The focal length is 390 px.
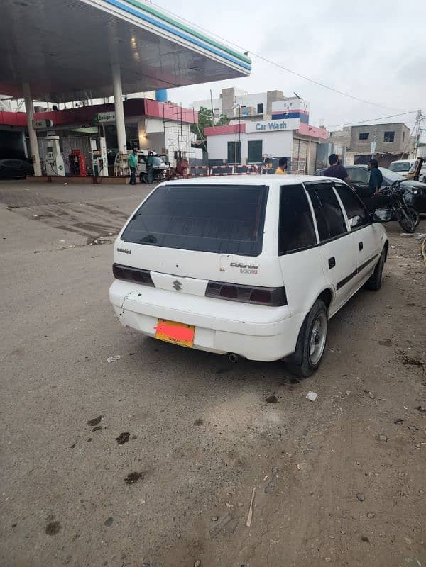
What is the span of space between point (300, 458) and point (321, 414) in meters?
0.50

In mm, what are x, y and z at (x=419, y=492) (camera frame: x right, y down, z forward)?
(1146, 1158, 2164)

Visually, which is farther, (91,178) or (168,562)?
(91,178)

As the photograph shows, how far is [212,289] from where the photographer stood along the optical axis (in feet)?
9.57

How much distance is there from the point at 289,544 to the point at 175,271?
193 cm

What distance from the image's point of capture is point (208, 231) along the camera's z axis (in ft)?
10.1

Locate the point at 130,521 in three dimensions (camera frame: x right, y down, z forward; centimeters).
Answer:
(-43, 124, 204)

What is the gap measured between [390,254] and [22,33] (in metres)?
17.2

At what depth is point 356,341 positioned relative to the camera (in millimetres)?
4012

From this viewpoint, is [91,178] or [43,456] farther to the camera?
[91,178]

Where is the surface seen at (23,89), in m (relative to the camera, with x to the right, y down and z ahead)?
(-12.08, -12.40, 24.95)

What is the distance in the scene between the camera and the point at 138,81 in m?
25.7

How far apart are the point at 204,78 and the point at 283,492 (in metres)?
25.5

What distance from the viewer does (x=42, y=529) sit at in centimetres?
200

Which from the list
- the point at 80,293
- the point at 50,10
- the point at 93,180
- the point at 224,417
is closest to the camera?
the point at 224,417

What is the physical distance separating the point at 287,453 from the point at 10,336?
3211 millimetres

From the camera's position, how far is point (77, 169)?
911 inches

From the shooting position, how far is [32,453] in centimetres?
251

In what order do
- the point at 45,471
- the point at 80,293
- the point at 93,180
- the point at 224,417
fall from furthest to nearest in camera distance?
1. the point at 93,180
2. the point at 80,293
3. the point at 224,417
4. the point at 45,471

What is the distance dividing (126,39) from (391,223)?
13748 mm

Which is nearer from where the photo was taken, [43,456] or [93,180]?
[43,456]

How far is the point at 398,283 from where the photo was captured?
19.4 feet

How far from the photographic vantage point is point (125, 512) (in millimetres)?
2084
